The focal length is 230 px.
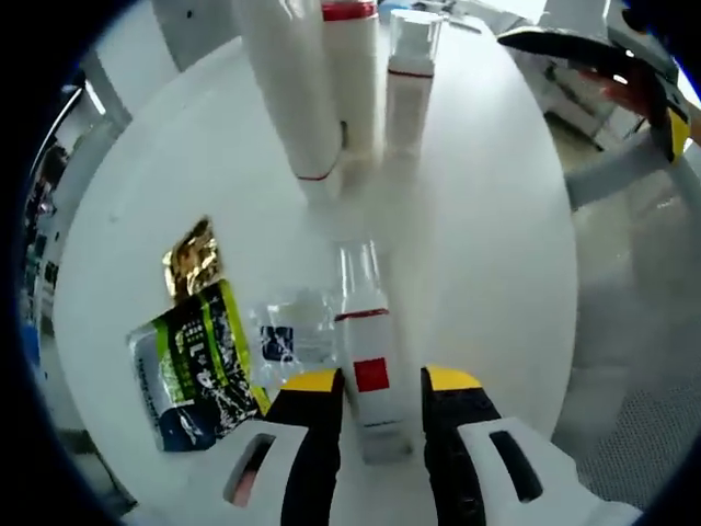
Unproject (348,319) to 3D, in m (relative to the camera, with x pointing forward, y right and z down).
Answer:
(0.108, -0.011, 0.024)

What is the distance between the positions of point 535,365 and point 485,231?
4.13 inches

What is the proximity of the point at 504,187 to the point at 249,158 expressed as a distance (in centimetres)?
23.4

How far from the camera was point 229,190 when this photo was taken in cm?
17.0

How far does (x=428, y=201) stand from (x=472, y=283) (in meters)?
0.067

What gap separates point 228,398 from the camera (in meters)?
0.117

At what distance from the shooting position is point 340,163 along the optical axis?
0.155m

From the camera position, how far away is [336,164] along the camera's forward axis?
0.454ft

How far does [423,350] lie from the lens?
13.1 cm

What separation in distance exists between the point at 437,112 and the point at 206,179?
0.819 ft

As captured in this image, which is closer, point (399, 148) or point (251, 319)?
point (251, 319)

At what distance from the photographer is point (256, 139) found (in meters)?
0.189

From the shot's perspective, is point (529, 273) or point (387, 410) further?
point (529, 273)

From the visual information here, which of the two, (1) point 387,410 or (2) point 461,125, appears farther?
(2) point 461,125

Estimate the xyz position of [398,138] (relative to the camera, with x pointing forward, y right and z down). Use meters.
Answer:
(0.149, 0.018, -0.094)

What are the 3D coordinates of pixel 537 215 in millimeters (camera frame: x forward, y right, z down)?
(161, 142, -47)

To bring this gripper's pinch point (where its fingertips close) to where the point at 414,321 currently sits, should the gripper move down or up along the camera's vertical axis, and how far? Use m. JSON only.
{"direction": "up", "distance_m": 0.019}

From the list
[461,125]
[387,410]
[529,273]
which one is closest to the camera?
[387,410]

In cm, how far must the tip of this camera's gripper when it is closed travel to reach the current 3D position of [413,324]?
3.4

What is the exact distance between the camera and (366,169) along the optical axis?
0.172m

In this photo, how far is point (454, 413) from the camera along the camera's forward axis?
0.210ft

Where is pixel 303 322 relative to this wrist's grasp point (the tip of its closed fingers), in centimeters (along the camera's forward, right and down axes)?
(1.1, -4.0, -1.8)

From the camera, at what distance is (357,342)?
105 mm

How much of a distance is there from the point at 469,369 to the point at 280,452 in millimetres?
118

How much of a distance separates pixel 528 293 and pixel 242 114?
35.5cm

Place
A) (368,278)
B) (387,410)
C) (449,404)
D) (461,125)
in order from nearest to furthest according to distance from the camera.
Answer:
(449,404) < (387,410) < (368,278) < (461,125)

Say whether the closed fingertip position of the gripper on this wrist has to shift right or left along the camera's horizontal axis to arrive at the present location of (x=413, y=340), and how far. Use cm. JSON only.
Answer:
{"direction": "right", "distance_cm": 2.7}
